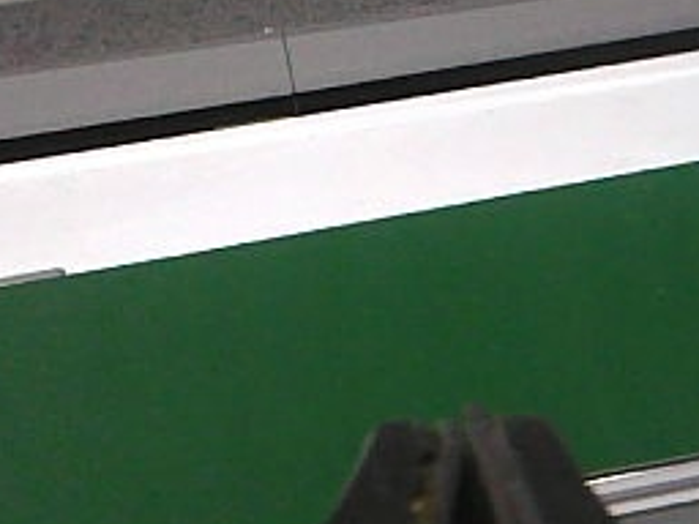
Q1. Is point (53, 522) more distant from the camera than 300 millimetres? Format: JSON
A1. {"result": true}

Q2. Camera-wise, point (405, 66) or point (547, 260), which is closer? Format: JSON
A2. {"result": "point (547, 260)"}

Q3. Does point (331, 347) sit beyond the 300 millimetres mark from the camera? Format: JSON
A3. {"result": true}

